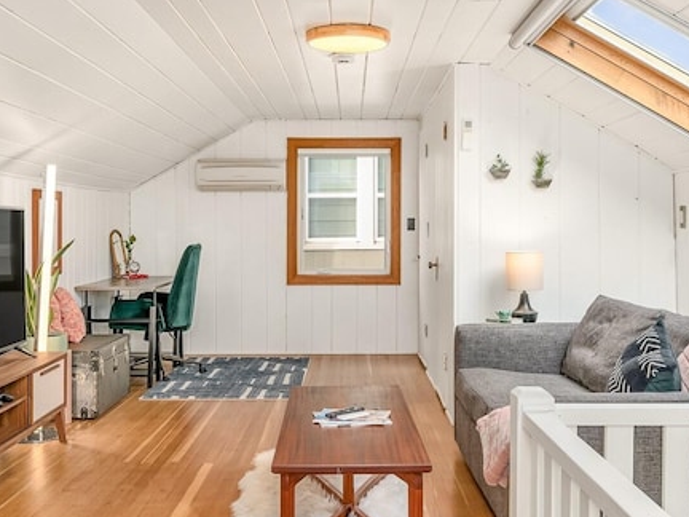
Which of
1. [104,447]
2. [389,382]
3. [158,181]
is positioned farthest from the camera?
[158,181]

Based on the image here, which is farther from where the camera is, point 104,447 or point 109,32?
point 104,447

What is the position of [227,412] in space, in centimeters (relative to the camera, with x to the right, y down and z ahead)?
(-77, 101, 493)

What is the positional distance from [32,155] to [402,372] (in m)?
3.43

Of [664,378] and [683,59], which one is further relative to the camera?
[683,59]

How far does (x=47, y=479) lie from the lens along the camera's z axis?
11.7 ft

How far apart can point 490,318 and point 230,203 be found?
3333 millimetres

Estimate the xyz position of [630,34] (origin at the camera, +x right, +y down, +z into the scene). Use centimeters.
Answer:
(138, -108, 368)

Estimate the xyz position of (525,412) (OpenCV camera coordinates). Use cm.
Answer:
(38, 32, 157)

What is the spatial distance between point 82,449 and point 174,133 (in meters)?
2.61

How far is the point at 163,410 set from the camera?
4.97 m

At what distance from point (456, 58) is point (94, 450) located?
10.00 feet

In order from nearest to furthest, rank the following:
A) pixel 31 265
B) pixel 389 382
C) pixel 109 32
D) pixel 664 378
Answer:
1. pixel 664 378
2. pixel 109 32
3. pixel 31 265
4. pixel 389 382

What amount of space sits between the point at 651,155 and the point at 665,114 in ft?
2.45

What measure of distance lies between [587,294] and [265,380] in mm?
2612

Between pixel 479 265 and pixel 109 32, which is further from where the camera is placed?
pixel 479 265

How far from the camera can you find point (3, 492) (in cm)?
338

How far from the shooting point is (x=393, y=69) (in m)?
4.91

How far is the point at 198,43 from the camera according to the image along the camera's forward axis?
408 cm

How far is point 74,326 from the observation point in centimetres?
487

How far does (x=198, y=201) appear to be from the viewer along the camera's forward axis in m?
7.12

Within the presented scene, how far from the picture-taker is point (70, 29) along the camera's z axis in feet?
10.2

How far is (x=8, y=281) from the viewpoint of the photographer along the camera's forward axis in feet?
12.8
